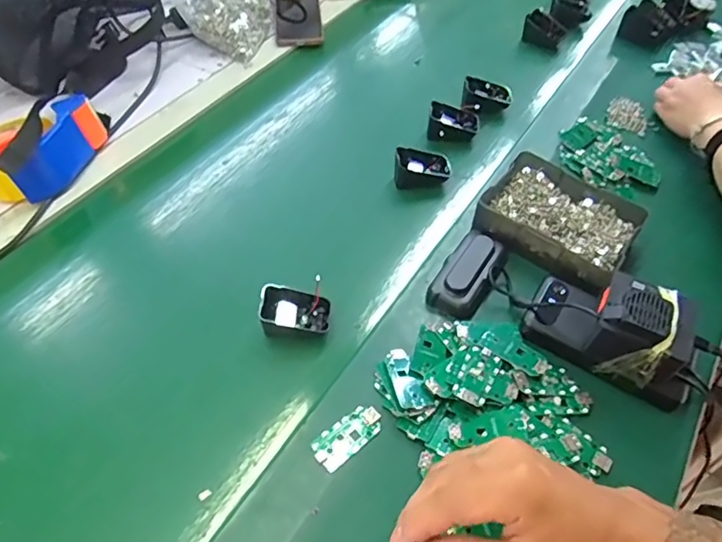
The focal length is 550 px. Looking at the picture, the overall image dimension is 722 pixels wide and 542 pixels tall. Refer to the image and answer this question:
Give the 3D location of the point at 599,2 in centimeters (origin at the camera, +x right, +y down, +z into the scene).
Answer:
(43.8, -49.4, 100.6)

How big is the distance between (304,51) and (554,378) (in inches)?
26.28

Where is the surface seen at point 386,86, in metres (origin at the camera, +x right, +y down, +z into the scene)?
(0.041, -0.303, 0.898)

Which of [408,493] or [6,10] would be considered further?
[6,10]

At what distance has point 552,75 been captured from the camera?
929mm

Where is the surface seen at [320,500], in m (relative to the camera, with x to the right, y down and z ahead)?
(-0.033, 0.186, 0.442)

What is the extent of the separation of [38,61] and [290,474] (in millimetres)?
713

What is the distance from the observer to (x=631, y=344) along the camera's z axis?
479 millimetres

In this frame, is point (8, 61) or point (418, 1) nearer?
point (8, 61)

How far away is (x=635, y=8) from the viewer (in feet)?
3.04

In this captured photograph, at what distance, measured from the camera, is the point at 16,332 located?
0.58m

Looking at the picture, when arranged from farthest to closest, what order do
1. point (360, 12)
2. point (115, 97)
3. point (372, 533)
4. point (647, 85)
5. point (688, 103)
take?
point (360, 12)
point (647, 85)
point (115, 97)
point (688, 103)
point (372, 533)

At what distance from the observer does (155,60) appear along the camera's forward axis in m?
0.86

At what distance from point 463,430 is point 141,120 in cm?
62.5

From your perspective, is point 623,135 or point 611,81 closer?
point 623,135

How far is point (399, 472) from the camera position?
0.46m

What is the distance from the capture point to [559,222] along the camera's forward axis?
0.62m

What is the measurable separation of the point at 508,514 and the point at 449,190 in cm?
46.3

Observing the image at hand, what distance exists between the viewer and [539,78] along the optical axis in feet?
3.13

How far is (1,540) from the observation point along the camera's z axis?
43.9cm

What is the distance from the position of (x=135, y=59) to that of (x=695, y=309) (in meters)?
0.92

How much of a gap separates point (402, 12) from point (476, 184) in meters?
0.57

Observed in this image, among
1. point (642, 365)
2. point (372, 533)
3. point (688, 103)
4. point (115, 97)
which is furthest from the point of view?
point (115, 97)
